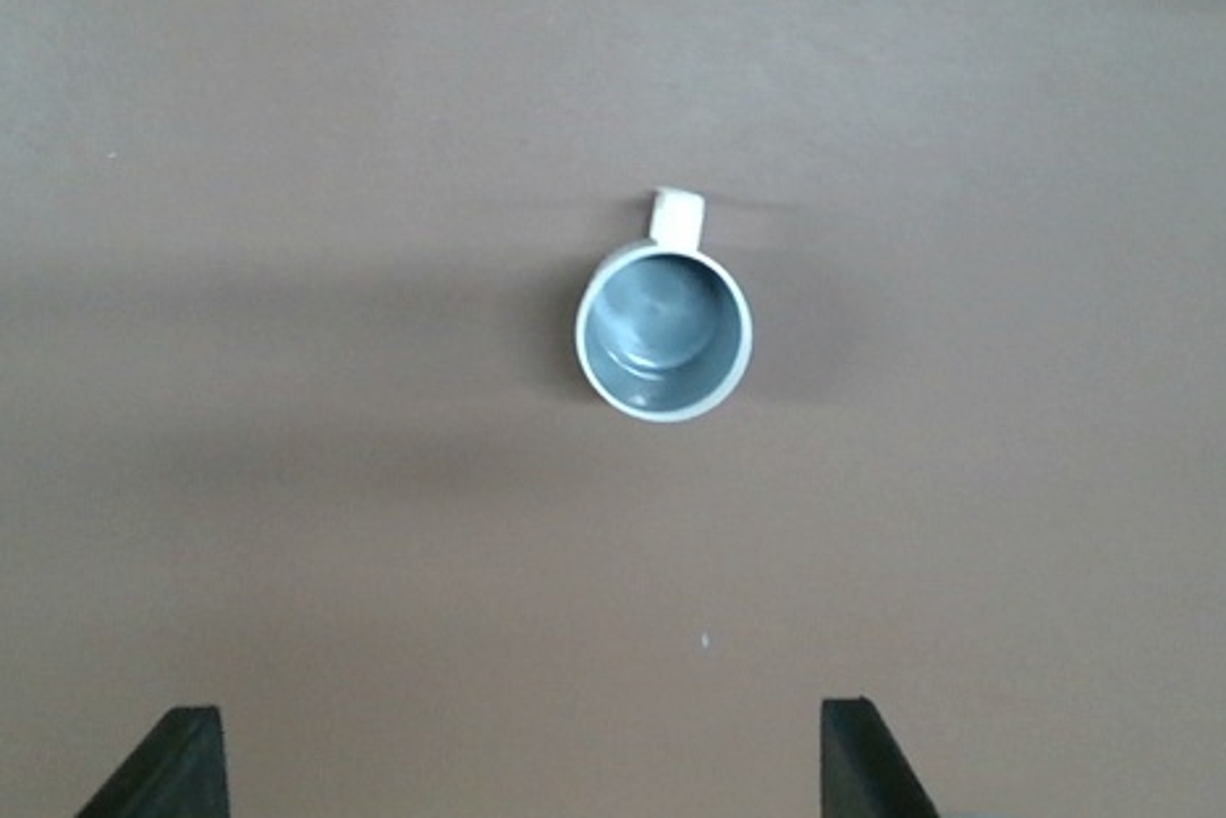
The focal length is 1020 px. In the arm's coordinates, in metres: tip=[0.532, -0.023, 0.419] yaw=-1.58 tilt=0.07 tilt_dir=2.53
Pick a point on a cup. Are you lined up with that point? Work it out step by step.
Cup: pixel (666, 315)
Going straight down, the gripper lands at: (596, 328)
Error right in the image ≈ 0.039 m
Error up in the image ≈ 0.005 m
Image right, in the arm's axes = (cos(yaw), sin(yaw)) = (cos(-1.58), sin(-1.58)) = (-0.009, -1.000)
Image up, in the arm's axes = (-sin(yaw), cos(yaw)) = (1.000, -0.009)
Move = error right · image right + error up · image up = 0.039 · (-0.009, -1.000) + 0.005 · (1.000, -0.009) = (0.005, -0.039) m
Goal = tip + move = (0.532, -0.023) + (0.005, -0.039) = (0.537, -0.062) m
Length of the move = √(0.005² + (-0.039)²) = 0.039 m
Lined up (within 0.02 m)? 0.039 ≥ 0.02, so no
